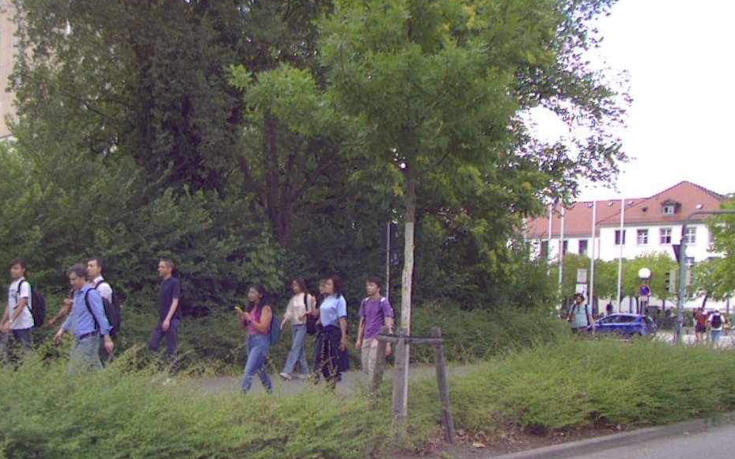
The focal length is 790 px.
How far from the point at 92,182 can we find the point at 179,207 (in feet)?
5.75

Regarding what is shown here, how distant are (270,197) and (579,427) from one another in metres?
10.1

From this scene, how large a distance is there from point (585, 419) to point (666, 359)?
2.22 metres

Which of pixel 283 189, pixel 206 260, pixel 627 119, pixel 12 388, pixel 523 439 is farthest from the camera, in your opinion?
pixel 627 119

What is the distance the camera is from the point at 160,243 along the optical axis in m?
13.0

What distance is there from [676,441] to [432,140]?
465cm

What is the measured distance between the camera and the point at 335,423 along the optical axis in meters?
6.40

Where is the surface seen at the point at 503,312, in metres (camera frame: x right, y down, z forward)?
(3.49, 2.13, 21.53)

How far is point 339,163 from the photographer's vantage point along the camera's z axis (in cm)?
1688

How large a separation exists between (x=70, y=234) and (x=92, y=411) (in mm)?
8383

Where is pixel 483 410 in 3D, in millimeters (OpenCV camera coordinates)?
(1226, 1874, 8666)

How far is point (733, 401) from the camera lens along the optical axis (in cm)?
1276

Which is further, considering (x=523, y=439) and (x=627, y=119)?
(x=627, y=119)

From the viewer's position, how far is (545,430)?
9167 millimetres

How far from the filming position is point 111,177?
13.2 meters

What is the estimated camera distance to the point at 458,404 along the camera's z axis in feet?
28.8

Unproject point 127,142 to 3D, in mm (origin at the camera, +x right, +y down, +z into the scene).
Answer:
(-5020, -1804, 16133)

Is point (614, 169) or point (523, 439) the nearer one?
point (523, 439)

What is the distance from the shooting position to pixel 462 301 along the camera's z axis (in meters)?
21.8

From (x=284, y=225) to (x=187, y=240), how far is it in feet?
21.0

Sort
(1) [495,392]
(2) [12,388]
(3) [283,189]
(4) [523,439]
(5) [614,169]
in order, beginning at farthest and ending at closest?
(5) [614,169] > (3) [283,189] > (1) [495,392] > (4) [523,439] > (2) [12,388]

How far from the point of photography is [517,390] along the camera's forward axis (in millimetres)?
8974

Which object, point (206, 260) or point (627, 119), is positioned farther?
point (627, 119)
